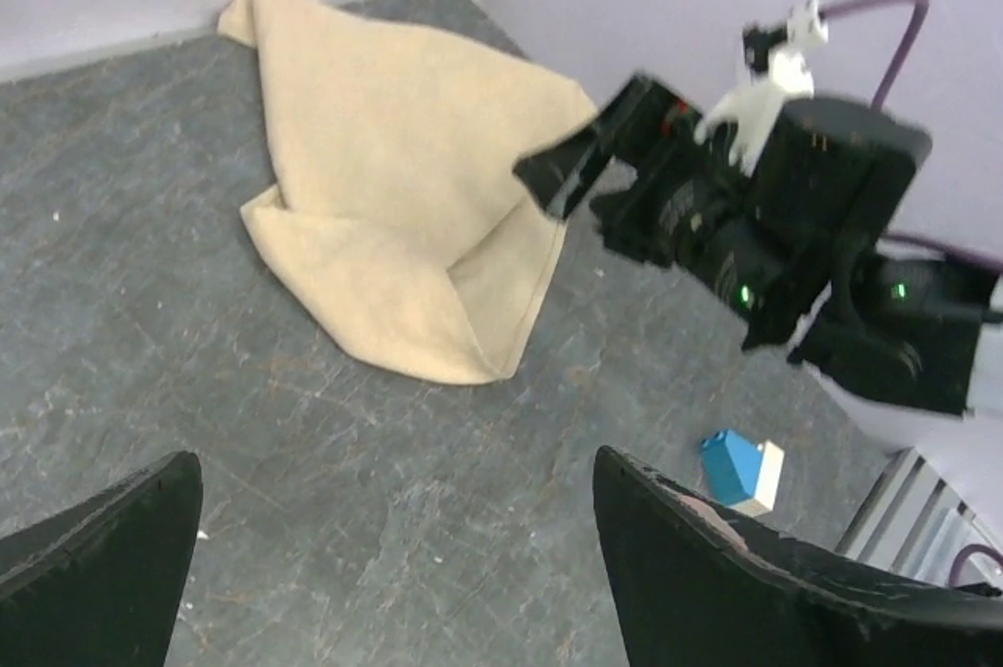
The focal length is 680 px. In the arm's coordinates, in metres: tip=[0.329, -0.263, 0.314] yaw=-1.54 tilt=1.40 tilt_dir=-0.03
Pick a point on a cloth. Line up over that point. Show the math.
Cloth: at (408, 243)
Going straight down, the gripper lands at: (230, 649)
Gap right in the image ≈ 0.106 m
Gap up in the image ≈ 0.313 m
Image right, in the arm's axes = (cos(yaw), sin(yaw)) = (cos(-1.54), sin(-1.54)) = (0.031, -1.000)
Image up, in the arm's axes = (-sin(yaw), cos(yaw)) = (1.000, 0.031)
Move = gap right * image right + gap up * image up = 0.106 * (0.031, -1.000) + 0.313 * (1.000, 0.031) = (0.316, -0.096) m
Goal = tip + move = (0.329, -0.263) + (0.316, -0.096) = (0.645, -0.359) m
Distance to move = sqrt(0.316^2 + (-0.096)^2) = 0.330 m
Lined up before the move (within 0.02 m)? 0.330 >= 0.02, so no
